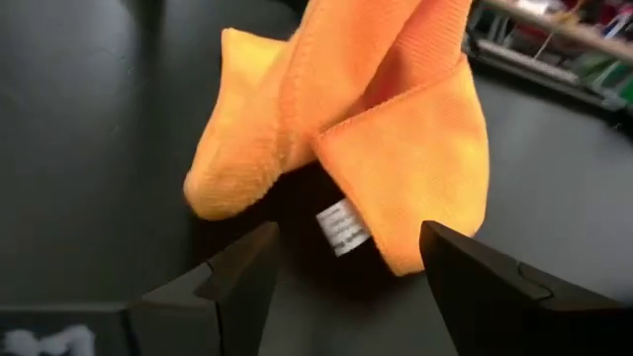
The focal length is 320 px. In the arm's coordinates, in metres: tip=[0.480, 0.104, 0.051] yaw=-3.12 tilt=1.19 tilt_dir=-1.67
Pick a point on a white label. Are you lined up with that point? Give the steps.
White label: pixel (338, 227)
Going straight down, the gripper lands at: (307, 306)
Gap right in the picture ≈ 0.002 m
Gap up in the picture ≈ 0.016 m
Picture right, in the arm's axes = (cos(yaw), sin(yaw)) = (cos(-3.12), sin(-3.12)) = (-1.000, -0.022)
Picture up, in the arm's axes = (-sin(yaw), cos(yaw)) = (0.022, -1.000)
Move = gap right · picture right + gap up · picture up = 0.002 · (-1.000, -0.022) + 0.016 · (0.022, -1.000) = (-0.002, -0.016) m
Target = tip + move = (0.480, 0.104) + (-0.002, -0.016) = (0.478, 0.088) m
Distance to move = √((-0.002)² + (-0.016)²) = 0.016 m
Lined up (within 0.02 m)? 0.016 < 0.02, so yes
